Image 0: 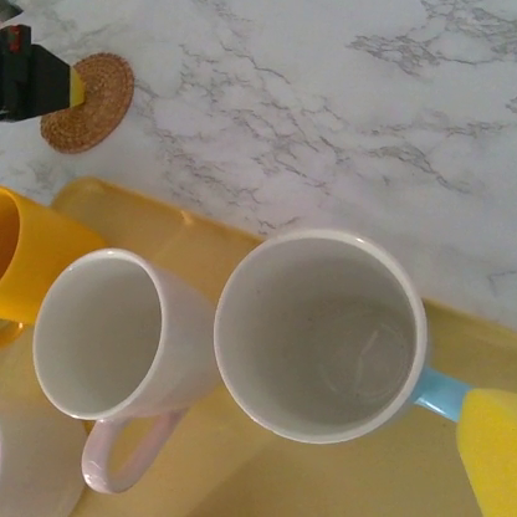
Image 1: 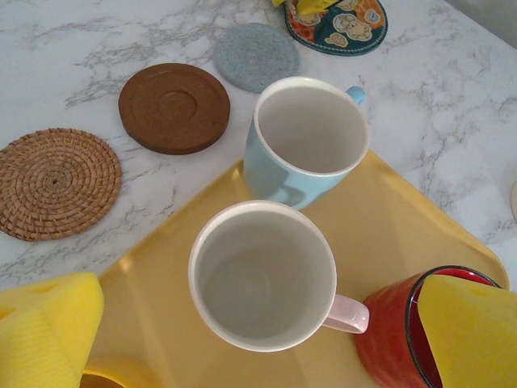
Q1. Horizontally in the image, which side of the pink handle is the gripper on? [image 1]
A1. left

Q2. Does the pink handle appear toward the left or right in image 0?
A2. left

